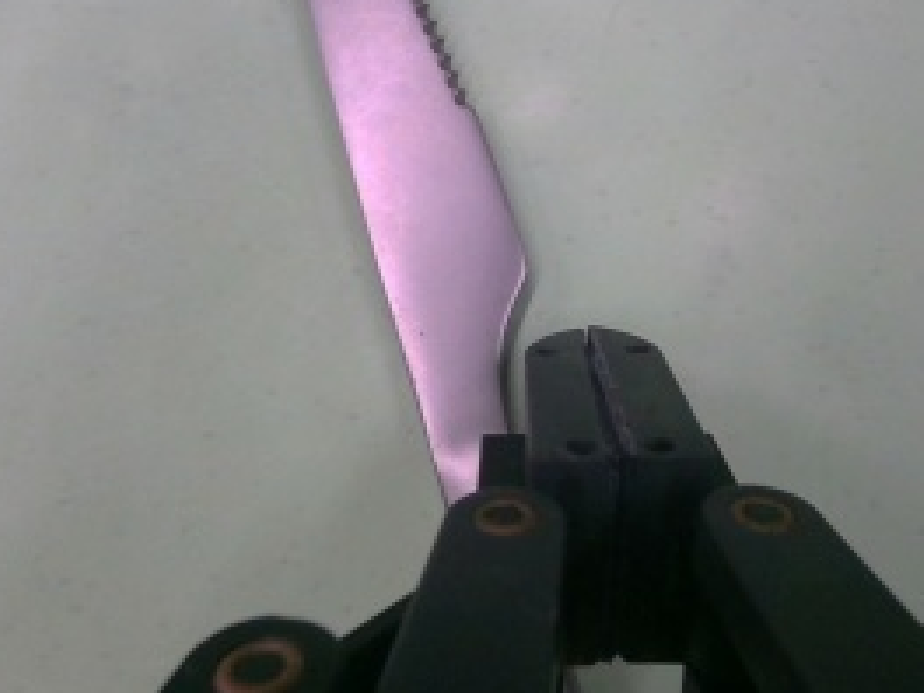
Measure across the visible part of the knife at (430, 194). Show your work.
Actual size ≈ 2.1 cm
Endpoints: (366, 213), (497, 175)
Size in pixels = √((497 - 366)² + (213 - 175)²) = 136 px
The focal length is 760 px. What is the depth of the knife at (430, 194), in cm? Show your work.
Distance = focal length · actual size / size in pixels = 760 · 2.1 / 136 = 11.7 cm
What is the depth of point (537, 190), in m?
0.118
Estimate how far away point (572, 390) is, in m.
0.086
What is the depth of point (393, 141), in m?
0.117
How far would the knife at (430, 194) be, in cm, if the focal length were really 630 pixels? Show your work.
Distance = focal length · actual size / size in pixels = 630 · 2.1 / 136 = 9.7 cm
